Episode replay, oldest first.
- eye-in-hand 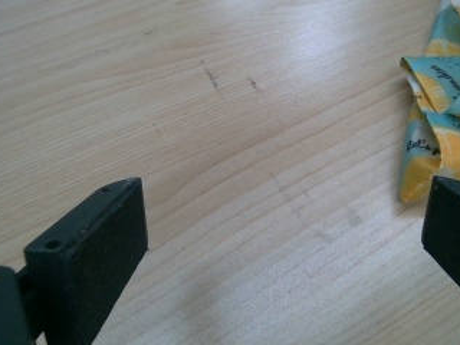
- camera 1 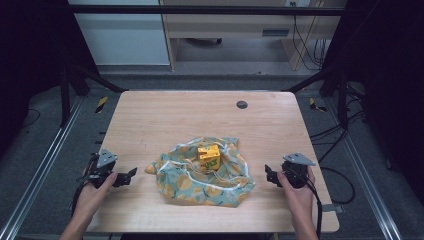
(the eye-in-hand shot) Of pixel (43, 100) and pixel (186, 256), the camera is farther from pixel (43, 100).
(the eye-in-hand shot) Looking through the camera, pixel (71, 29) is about ten inches away.
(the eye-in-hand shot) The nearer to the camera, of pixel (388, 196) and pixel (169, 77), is pixel (388, 196).
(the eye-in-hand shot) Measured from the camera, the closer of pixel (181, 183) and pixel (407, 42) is pixel (181, 183).
